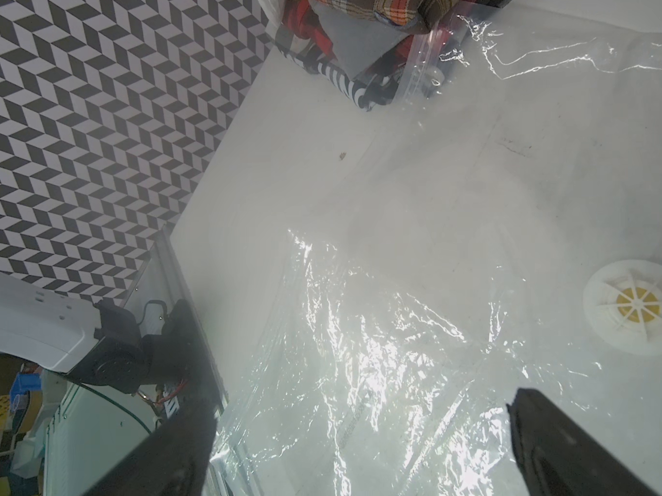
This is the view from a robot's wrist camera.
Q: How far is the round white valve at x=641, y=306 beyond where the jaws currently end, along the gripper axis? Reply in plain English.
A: The approach depth from the fingertips to the round white valve at x=641, y=306 is about 94 millimeters.
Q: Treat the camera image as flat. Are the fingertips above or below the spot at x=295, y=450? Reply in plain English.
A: The fingertips appear above the spot at x=295, y=450 in the camera image.
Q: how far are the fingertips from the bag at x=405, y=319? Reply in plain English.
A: The bag at x=405, y=319 is located 207 millimeters from the end effector's fingertips.
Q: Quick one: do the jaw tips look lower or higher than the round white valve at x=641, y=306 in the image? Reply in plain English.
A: In the image, the jaw tips appear lower than the round white valve at x=641, y=306.
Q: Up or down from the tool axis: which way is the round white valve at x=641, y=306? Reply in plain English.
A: For pointing at the round white valve at x=641, y=306, the required vertical shift in the tool frame is down.
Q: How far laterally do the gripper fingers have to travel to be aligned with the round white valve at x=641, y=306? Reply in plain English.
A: The left/right displacement of the round white valve at x=641, y=306 relative to the tool tip is 195 millimeters to the right.
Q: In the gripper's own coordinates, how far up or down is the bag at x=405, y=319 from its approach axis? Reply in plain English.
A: In the end effector's frame, the vertical correction needed to align with the bag at x=405, y=319 is 118 millimeters down.
